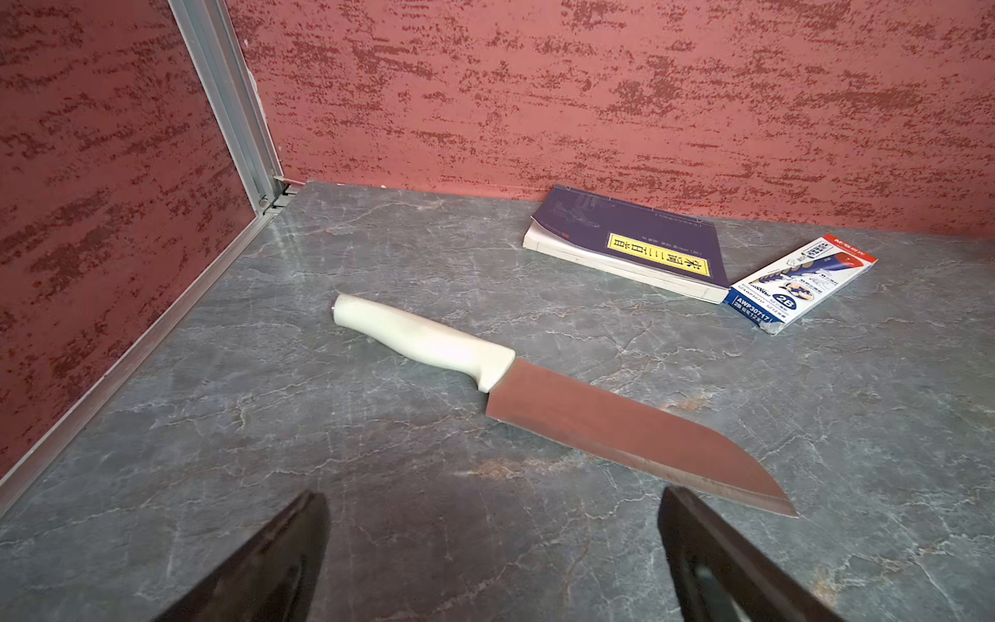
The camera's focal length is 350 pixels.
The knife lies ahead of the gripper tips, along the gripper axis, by 10.5 centimetres.
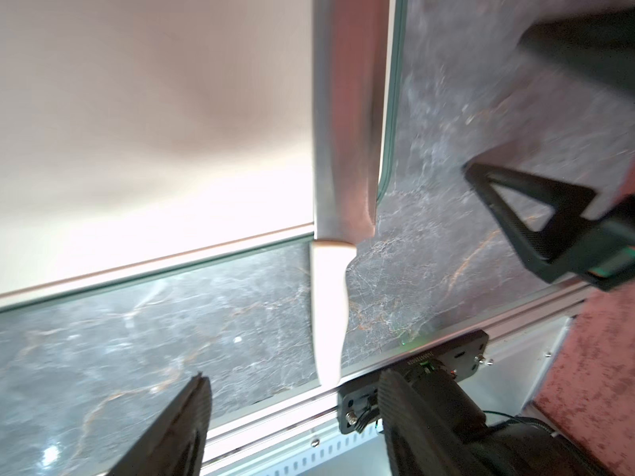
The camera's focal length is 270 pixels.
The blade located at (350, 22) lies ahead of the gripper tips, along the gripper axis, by 10.6 centimetres.
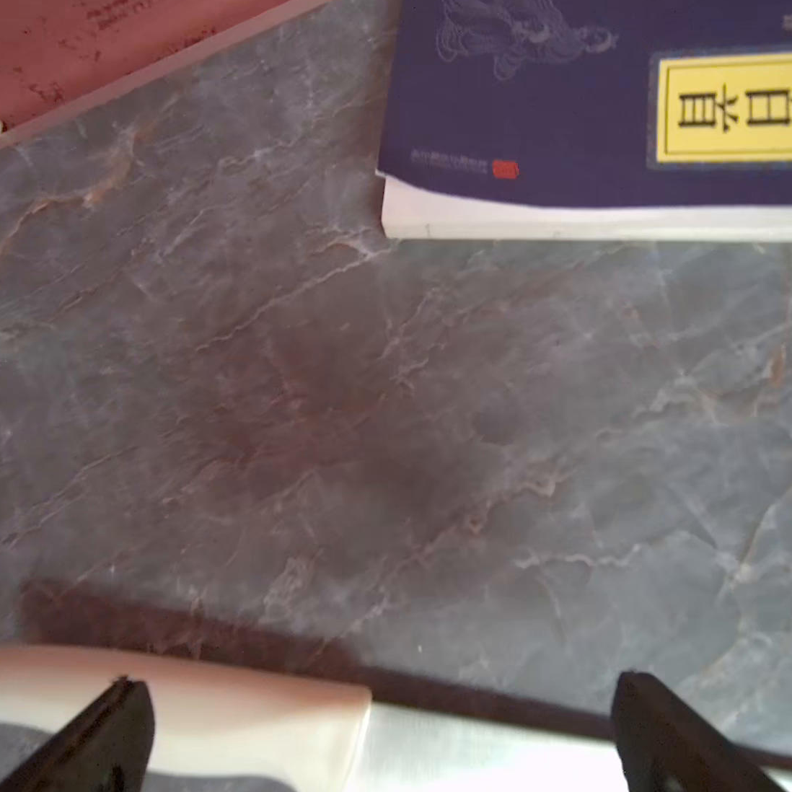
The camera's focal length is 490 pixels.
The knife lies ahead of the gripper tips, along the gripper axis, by 1.7 centimetres.
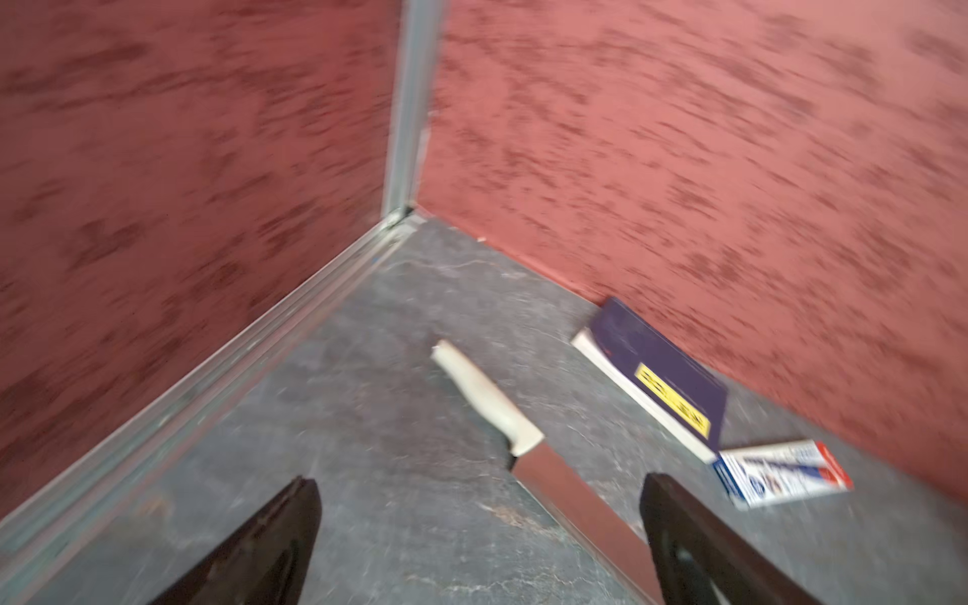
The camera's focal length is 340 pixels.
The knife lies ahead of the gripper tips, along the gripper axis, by 14.1 centimetres.
